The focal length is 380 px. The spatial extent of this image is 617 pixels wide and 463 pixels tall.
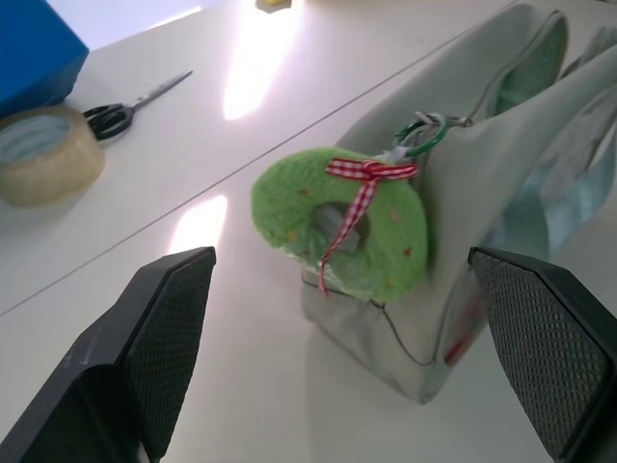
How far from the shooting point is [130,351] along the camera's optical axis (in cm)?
6.0

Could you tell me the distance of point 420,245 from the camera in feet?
0.477

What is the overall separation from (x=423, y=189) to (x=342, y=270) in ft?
0.151

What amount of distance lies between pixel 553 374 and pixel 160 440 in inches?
2.87

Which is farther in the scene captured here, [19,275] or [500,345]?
[19,275]

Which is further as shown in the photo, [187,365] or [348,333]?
[348,333]

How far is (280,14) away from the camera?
63.3 cm

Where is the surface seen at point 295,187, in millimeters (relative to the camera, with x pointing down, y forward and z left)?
(-17, 147, 5)

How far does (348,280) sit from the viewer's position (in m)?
0.159

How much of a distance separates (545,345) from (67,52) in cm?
48.2

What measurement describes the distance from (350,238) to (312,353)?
0.414ft

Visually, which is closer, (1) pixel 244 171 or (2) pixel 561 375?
(2) pixel 561 375

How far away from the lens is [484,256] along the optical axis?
3.93 inches

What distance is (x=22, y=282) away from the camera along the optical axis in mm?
302

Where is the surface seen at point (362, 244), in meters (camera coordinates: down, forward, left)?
(0.005, 0.151, -0.021)

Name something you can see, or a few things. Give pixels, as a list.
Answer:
- fuzzy lime-green ring-shaped plush keychain [339,235]

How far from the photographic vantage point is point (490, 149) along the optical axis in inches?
5.38

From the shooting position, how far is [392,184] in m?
0.139
